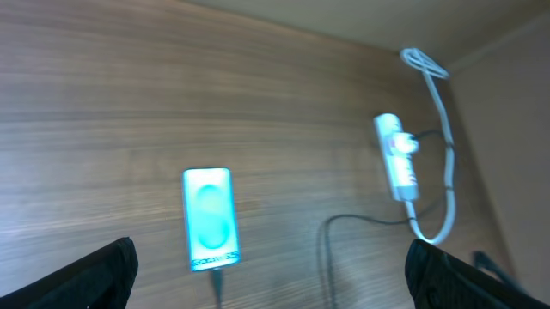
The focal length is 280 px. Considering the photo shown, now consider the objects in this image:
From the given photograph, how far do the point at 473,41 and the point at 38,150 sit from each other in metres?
1.037

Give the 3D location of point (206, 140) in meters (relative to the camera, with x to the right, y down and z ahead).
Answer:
(-0.111, -0.024, 0.447)

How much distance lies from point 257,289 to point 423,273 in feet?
1.243

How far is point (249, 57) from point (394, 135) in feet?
1.162

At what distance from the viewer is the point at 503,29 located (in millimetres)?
761

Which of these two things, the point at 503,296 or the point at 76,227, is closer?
the point at 503,296

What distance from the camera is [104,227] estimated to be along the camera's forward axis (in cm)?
34.8

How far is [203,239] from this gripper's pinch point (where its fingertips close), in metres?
0.328

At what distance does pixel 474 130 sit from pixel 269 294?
0.818 meters

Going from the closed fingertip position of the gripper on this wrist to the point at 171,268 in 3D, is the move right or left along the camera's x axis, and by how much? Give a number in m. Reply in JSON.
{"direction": "left", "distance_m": 0.139}

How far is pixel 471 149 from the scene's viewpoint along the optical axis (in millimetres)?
855

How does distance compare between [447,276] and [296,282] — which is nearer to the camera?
[447,276]

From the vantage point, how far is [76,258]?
0.325m

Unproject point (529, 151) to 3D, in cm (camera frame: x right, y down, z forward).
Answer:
(68.6, -1.0, 74.3)

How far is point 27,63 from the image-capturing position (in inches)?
14.11

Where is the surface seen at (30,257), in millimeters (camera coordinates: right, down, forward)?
(-273, 114, 307)

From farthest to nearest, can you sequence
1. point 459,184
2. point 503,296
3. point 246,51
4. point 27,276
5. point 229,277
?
point 459,184, point 246,51, point 229,277, point 27,276, point 503,296

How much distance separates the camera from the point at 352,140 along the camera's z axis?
0.611 metres

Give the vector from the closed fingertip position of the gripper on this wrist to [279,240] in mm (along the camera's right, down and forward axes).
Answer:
(8, 107, 363)

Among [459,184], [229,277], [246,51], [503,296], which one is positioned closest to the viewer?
[503,296]

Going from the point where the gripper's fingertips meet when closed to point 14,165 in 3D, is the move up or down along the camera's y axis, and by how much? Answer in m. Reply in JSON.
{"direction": "up", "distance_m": 0.022}

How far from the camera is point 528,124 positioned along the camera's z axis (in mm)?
745

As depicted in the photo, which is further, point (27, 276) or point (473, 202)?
point (473, 202)

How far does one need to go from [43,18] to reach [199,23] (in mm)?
226

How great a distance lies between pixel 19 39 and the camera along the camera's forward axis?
361 mm

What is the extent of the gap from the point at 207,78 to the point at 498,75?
836 millimetres

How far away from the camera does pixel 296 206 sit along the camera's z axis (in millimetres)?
492
